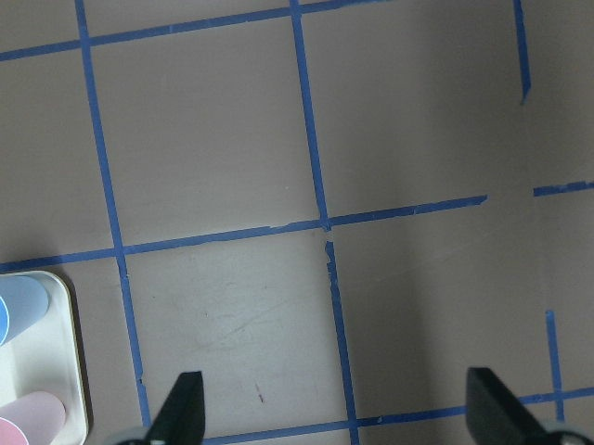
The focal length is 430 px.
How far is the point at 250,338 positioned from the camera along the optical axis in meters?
0.505

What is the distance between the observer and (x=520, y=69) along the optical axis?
1.575ft

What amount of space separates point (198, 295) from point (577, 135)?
46.6 cm

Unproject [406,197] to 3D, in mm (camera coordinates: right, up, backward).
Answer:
(116, 27, -492)

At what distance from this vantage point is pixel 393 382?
0.506m

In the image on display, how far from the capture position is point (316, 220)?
495mm

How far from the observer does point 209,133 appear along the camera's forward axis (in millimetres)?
489

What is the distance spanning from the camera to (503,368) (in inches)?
19.82

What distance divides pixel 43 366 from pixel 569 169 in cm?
64.6

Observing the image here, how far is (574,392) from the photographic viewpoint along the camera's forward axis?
0.503 metres

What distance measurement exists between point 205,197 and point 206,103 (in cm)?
10.5

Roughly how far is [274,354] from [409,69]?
0.359m

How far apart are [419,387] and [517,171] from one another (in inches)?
10.72

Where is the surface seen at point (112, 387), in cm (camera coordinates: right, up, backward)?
(-22.6, -19.5, -51.1)

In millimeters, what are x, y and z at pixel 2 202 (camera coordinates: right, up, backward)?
(-348, 22, -498)

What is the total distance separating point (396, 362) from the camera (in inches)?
19.85

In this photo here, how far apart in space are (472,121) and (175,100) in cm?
33.3

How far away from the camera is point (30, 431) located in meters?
0.438
